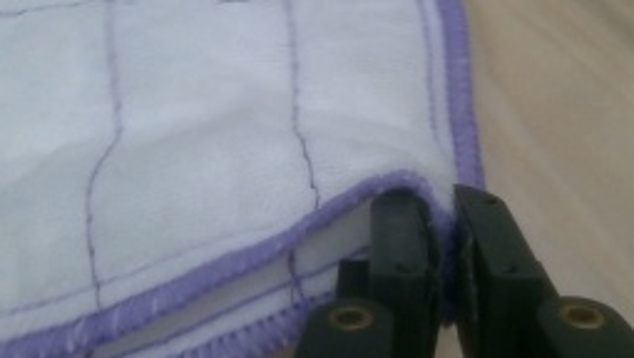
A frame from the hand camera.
Prompt: In terms of distance to the camera, which is greater: pixel (192, 53) or pixel (247, 324)?
Response: pixel (192, 53)

Prompt: Can you tell how much farther the camera is from pixel (8, 6) than from pixel (21, 264)? Roughly is fine.
Response: 4 cm

Prompt: If you stretched a string from the cloth at pixel (108, 105) straight to pixel (433, 207), how long would it be? Roughly is fine.
Response: 9 cm

Prompt: How far from the camera would you say the cloth at pixel (108, 105) is? Roughly is fine.
Response: 15 cm

Prompt: Give me the direct distance from pixel (8, 6) to pixel (247, 324). Roughly is fine.
Response: 12 cm

